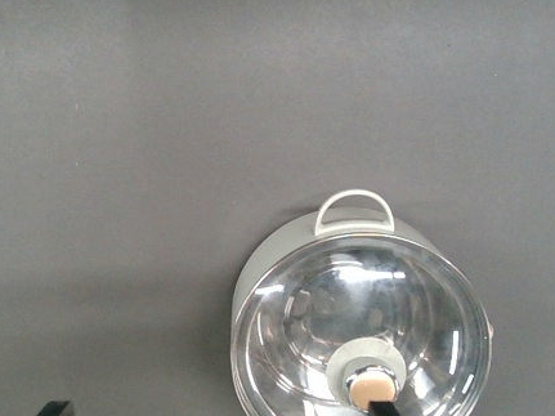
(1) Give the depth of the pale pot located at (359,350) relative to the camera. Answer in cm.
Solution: 41.6 centimeters
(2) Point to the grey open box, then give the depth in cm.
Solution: I can't tell, because I don't see any grey open box.
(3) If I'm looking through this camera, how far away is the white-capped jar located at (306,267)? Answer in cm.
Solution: There isn't a white-capped jar in this view.
